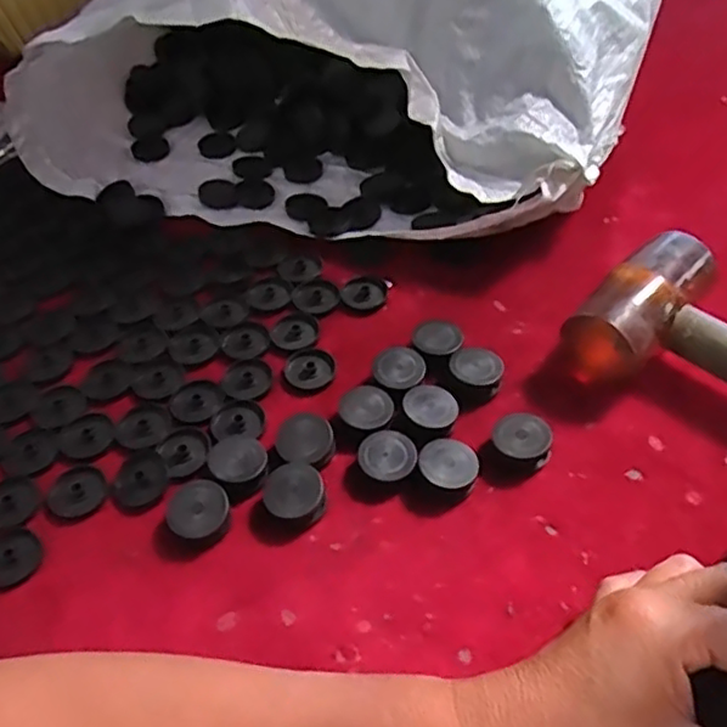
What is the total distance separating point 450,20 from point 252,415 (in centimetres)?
31.3

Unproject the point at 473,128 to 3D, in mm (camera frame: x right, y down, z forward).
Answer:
(80, -171, 496)

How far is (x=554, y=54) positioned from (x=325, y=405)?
29.5 centimetres

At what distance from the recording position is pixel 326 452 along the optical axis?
0.39 metres

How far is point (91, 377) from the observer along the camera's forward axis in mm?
449

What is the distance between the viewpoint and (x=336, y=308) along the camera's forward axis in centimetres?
47.8

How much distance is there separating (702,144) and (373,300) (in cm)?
32.3

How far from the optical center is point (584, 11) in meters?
0.50

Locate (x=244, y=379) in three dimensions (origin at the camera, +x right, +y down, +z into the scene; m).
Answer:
(-0.076, 0.011, 0.440)

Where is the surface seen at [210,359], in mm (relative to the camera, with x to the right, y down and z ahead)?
(-102, -3, 455)

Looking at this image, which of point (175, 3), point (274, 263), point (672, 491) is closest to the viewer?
point (672, 491)

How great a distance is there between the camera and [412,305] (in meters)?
0.48

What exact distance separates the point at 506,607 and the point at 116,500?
221 millimetres

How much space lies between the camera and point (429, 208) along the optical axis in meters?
0.53

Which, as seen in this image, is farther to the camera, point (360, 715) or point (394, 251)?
point (394, 251)

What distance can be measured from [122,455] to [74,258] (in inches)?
7.57

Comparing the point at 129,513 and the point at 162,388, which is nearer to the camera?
the point at 129,513

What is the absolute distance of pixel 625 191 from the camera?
1.762ft

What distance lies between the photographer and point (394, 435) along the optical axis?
0.39m

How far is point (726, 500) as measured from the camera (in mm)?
372

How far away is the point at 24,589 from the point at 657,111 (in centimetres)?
59.9

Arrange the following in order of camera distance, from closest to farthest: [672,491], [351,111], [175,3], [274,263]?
[672,491]
[175,3]
[274,263]
[351,111]

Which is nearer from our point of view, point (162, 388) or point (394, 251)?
point (162, 388)
